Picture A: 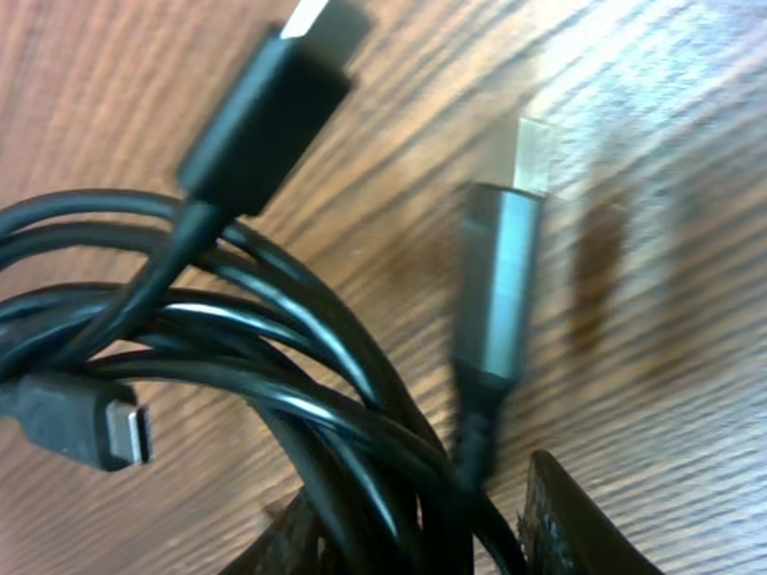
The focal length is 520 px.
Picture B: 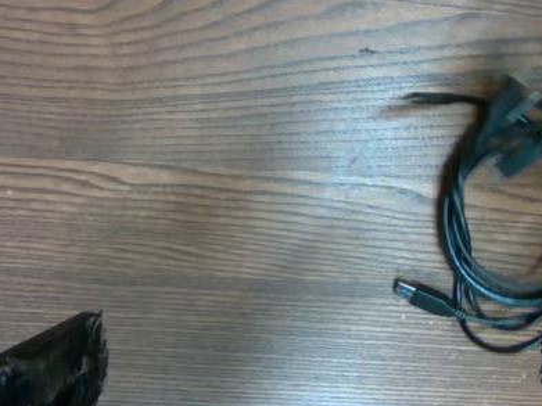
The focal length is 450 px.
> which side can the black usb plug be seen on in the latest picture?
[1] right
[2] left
1
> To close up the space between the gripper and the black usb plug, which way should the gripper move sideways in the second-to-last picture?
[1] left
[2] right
1
